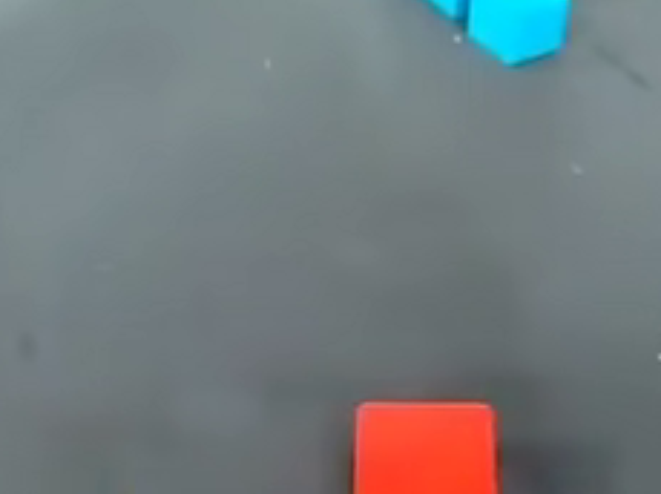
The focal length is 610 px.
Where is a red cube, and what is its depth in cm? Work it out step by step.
Pixel: (426, 475)
Opposite edges: (354, 478), (495, 478)
Apparent size = 495 - 354 = 141 px
Physical size ~ 3.0 cm
Distance = focal length * physical size / apparent size = 610 * 3.0 / 141 = 13.0 cm
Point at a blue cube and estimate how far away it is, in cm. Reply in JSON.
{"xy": [515, 21], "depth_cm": 22.3}
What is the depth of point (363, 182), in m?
0.205
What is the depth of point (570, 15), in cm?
26.0
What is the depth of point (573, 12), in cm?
26.2
